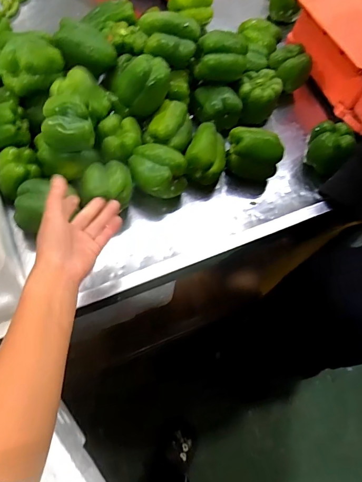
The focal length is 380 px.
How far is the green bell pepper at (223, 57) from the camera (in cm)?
66.2
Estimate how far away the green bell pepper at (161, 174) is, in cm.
60.1
